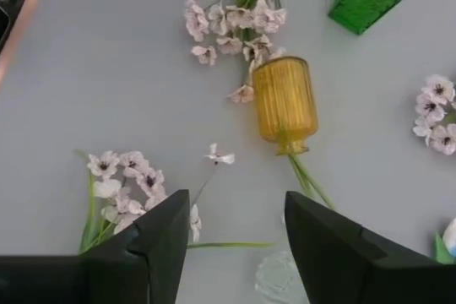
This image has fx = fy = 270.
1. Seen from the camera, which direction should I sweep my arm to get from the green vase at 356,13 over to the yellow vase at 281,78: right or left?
left
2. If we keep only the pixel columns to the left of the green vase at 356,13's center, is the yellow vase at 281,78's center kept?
yes
